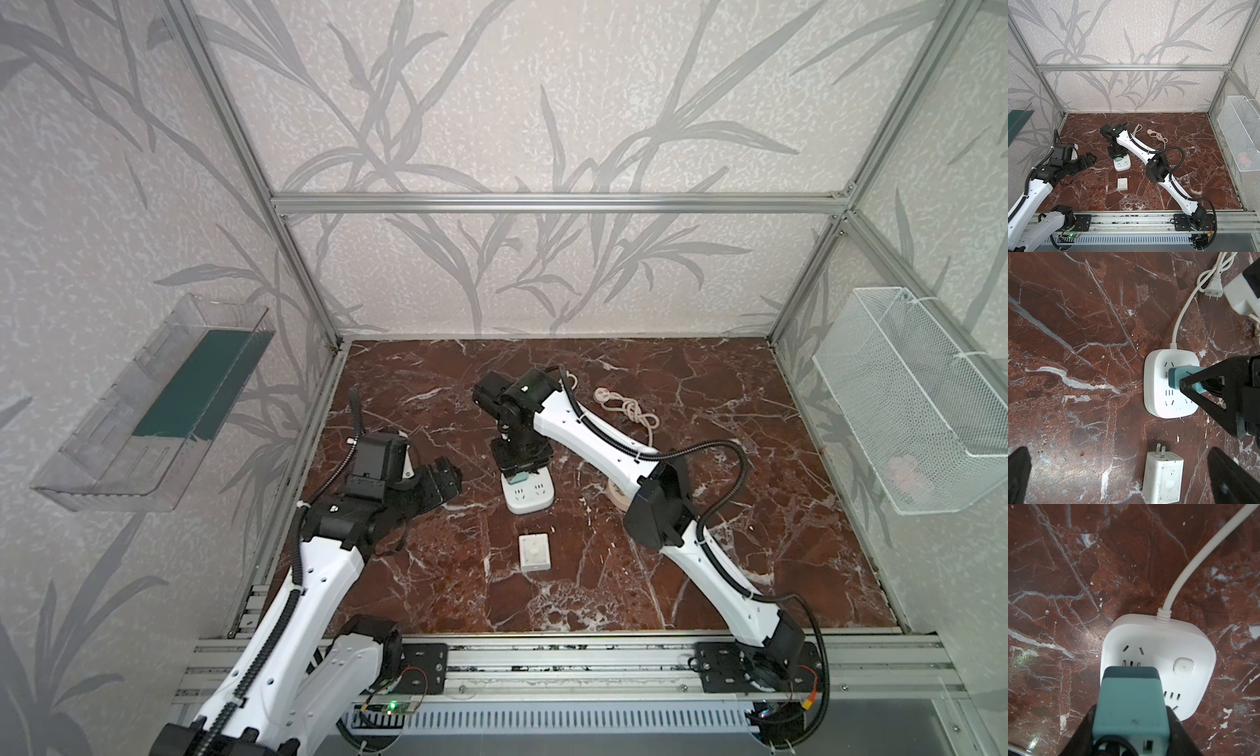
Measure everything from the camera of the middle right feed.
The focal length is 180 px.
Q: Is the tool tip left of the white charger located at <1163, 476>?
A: Yes.
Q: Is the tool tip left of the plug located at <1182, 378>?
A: Yes.
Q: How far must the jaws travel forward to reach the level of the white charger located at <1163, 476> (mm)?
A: About 93 mm.
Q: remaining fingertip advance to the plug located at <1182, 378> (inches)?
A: About 5.1 in.
